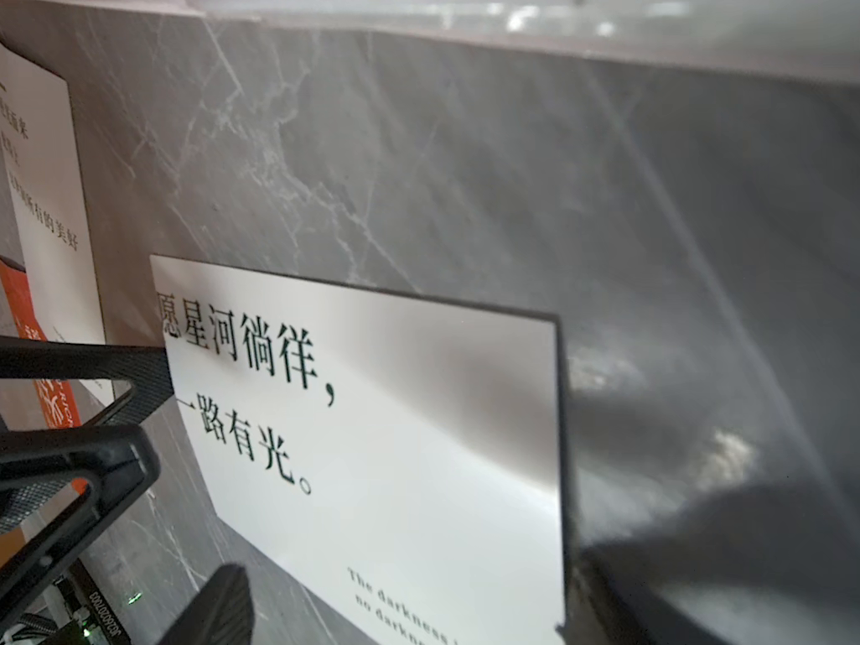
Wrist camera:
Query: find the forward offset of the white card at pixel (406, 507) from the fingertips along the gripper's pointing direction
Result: 2.8 cm.
